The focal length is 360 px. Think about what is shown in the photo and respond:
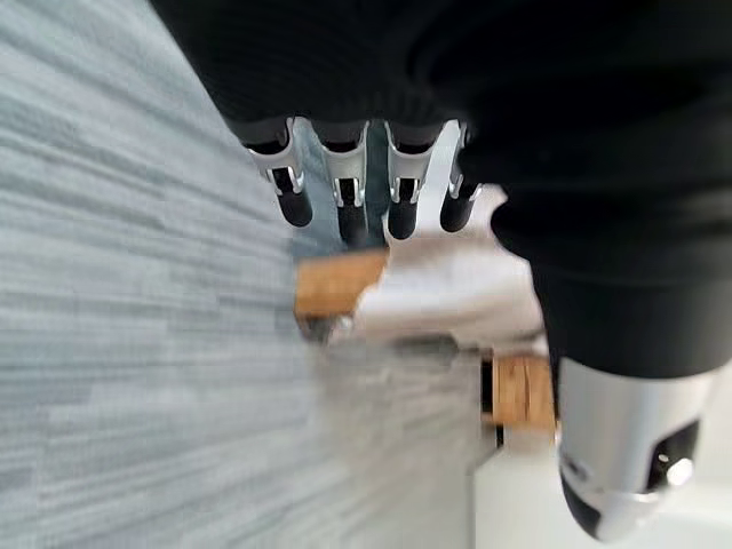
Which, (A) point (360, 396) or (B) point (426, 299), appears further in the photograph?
(A) point (360, 396)

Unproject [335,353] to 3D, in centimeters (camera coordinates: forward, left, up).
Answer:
(90.4, 9.7, -14.9)

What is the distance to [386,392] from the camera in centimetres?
105.1

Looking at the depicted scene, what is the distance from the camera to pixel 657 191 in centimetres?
6.6

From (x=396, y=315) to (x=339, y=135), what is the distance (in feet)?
1.89

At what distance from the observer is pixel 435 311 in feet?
2.17

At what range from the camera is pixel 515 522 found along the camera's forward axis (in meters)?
1.48

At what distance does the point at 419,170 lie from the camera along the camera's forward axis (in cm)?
15.0

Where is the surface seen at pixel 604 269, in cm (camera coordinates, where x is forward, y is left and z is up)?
(7.7, -4.9, 0.6)

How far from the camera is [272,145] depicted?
0.11 metres

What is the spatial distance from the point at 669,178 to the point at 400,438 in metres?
1.14

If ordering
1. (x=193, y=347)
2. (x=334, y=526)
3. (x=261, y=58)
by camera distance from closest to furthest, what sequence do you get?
(x=261, y=58) → (x=193, y=347) → (x=334, y=526)

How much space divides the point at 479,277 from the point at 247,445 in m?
0.56

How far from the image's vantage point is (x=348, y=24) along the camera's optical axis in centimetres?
5.9

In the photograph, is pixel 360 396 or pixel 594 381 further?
pixel 360 396

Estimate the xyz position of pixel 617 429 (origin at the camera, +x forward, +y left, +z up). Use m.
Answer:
(0.106, -0.071, -0.040)

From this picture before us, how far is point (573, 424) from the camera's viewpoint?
0.12 m

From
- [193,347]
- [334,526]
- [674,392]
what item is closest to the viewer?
[674,392]

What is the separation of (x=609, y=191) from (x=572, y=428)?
0.08 m

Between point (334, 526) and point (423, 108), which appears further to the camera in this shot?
point (334, 526)

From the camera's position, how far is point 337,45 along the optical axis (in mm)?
64

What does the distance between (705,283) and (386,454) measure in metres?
1.07

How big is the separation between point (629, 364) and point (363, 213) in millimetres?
129
